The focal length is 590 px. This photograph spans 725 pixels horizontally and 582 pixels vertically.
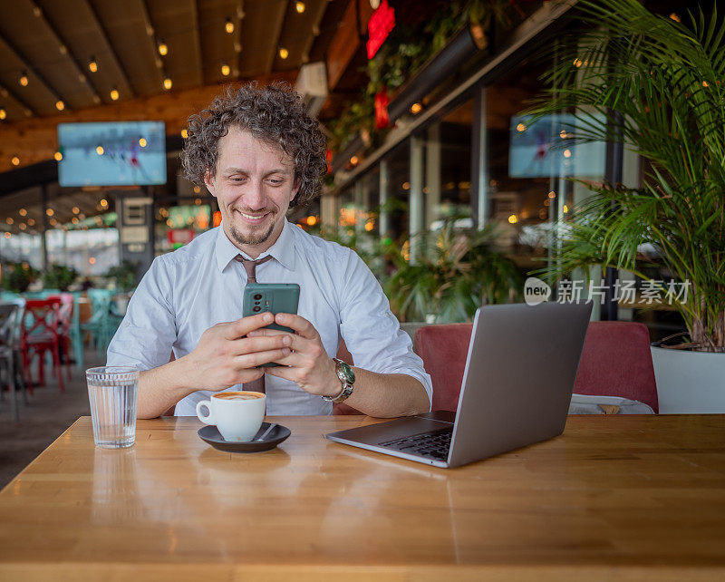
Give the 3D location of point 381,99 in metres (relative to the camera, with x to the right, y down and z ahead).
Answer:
(0.20, -2.09, 6.45)

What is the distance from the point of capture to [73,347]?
8812mm

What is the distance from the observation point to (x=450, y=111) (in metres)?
5.61

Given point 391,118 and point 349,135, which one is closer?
point 391,118

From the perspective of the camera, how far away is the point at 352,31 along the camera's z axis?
20.6ft

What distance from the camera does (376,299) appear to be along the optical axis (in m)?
1.71

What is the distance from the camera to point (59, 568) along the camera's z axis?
619mm

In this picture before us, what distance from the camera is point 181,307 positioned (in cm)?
164

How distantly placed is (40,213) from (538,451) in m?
12.2

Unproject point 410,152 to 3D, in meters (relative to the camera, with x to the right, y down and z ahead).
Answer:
(0.58, -1.65, 7.09)

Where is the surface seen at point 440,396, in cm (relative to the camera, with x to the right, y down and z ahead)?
(26, 35, 195)

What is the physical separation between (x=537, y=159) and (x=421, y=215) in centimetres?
297

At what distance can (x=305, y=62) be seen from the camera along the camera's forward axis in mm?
10914

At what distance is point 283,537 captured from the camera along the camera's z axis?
0.68 metres

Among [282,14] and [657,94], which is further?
[282,14]

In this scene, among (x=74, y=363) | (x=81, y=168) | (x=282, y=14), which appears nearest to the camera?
(x=74, y=363)

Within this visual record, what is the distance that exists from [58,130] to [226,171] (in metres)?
10.2

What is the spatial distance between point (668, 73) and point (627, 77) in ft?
0.53

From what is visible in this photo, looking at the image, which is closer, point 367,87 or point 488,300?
point 488,300

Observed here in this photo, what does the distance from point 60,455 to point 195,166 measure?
41.5 inches

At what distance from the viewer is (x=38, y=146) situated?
1134cm

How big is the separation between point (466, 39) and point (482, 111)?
2.68ft

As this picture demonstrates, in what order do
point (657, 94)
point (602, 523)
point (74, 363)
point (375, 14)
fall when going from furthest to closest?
point (74, 363), point (375, 14), point (657, 94), point (602, 523)
